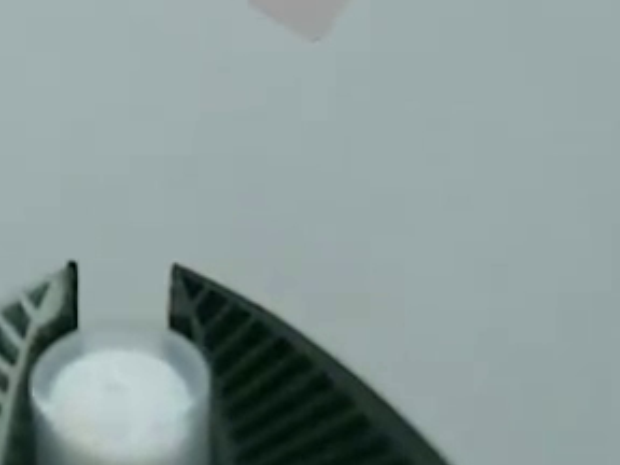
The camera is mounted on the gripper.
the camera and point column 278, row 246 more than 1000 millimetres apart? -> No.
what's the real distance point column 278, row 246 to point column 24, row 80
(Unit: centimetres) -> Roughly 19.0 centimetres.
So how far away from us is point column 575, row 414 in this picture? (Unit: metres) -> Roughly 0.751 metres.
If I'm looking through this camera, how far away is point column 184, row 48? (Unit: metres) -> Roughly 0.535 metres.
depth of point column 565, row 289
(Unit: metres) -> Roughly 0.699 metres.
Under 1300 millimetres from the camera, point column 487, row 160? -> Yes.
